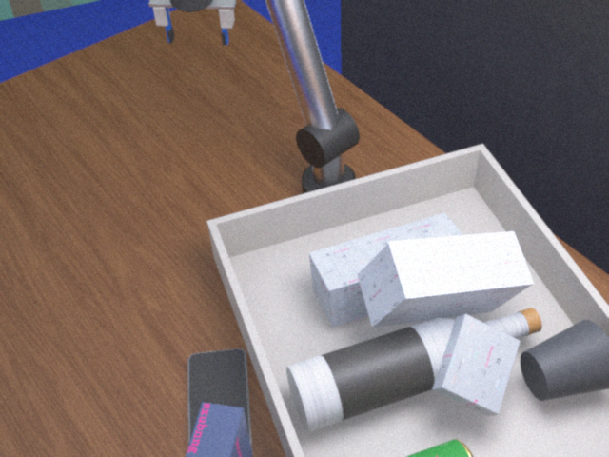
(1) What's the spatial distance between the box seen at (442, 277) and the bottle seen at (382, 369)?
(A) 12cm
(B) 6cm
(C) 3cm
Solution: (A) 12cm
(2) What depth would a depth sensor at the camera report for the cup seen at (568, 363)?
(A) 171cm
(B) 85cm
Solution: (B) 85cm
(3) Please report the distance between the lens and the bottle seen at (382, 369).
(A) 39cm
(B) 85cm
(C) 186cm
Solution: (B) 85cm
